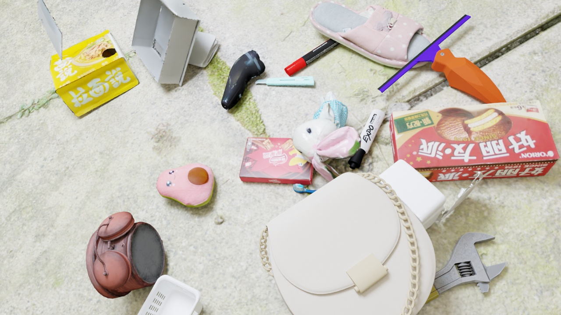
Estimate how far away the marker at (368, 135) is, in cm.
72.8
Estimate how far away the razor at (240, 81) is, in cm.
83.9
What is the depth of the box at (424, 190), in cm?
61.6
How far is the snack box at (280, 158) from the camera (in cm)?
74.5
